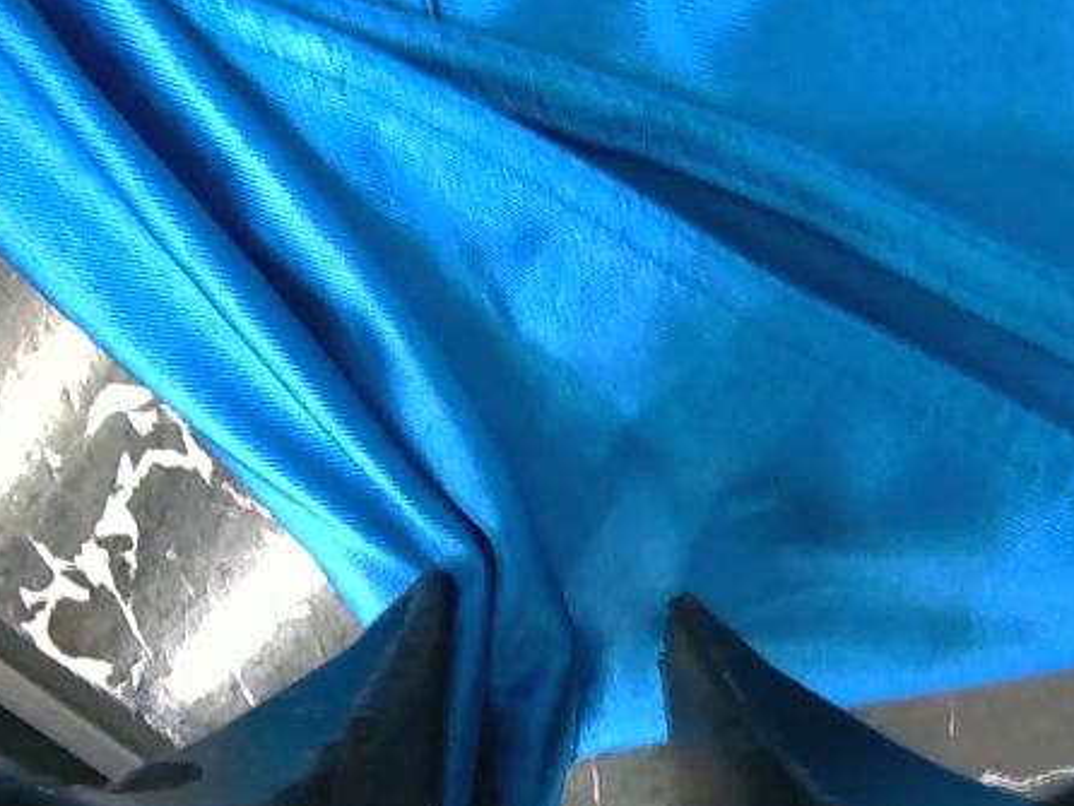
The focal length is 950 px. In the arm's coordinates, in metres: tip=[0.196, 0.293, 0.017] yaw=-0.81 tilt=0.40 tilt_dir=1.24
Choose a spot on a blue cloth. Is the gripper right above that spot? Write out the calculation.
Blue cloth: pixel (834, 270)
Where the gripper would land: (557, 609)
Gap right in the picture ≈ 0.036 m
Gap up in the picture ≈ 0.055 m
Picture right, in the arm's axes = (cos(yaw), sin(yaw)) = (cos(-0.81), sin(-0.81)) = (0.689, -0.724)
Picture up, in the arm's axes = (-sin(yaw), cos(yaw)) = (0.724, 0.689)
Move = gap right × picture right + gap up × picture up = 0.036 × (0.689, -0.724) + 0.055 × (0.724, 0.689) = (0.065, 0.012) m
Goal = tip + move = (0.196, 0.293) + (0.065, 0.012) = (0.261, 0.305) m
Distance to move = √(0.065² + 0.012²) = 0.066 m
Lined up (within 0.02 m)? 0.066 ≥ 0.02, so no
